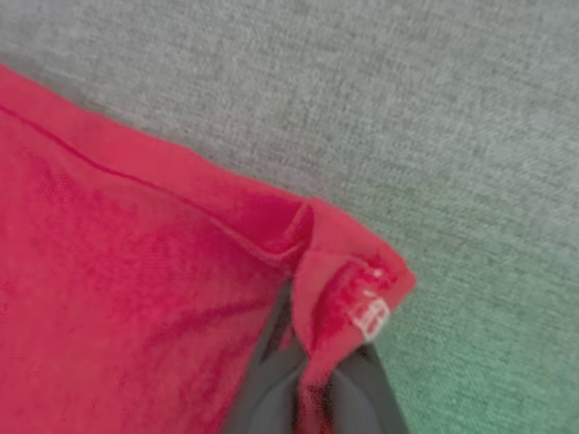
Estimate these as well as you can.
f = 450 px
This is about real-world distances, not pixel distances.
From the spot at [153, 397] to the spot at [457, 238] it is 7.6 cm.
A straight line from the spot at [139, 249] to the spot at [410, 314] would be 6.2 cm long.
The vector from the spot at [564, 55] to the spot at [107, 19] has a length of 10.8 cm.
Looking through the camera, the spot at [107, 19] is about 10.8 cm away.
